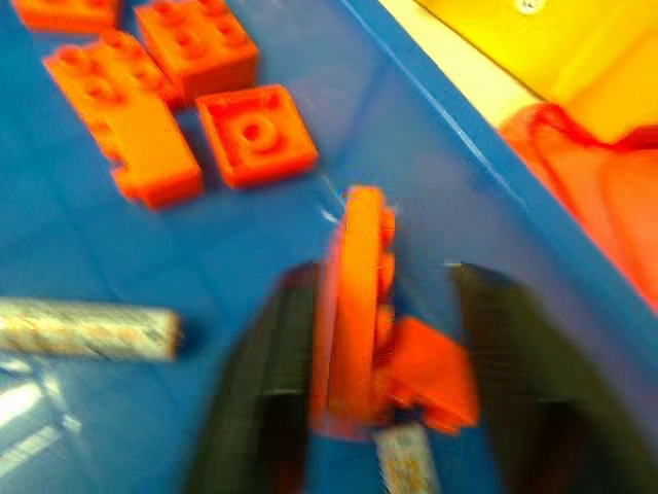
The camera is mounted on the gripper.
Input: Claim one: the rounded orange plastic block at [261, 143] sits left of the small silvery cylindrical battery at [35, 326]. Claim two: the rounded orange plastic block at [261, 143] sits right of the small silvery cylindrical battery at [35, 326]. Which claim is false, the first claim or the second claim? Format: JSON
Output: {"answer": "the first claim"}
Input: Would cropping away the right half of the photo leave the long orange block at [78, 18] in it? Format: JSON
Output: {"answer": "yes"}
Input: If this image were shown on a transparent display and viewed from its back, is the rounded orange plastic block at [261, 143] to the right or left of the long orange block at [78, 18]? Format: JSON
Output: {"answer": "left"}
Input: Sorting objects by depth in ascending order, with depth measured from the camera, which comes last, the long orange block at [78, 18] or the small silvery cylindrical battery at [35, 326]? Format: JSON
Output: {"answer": "the long orange block"}
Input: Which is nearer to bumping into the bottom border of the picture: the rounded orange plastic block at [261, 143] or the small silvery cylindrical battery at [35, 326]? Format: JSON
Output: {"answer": "the small silvery cylindrical battery"}
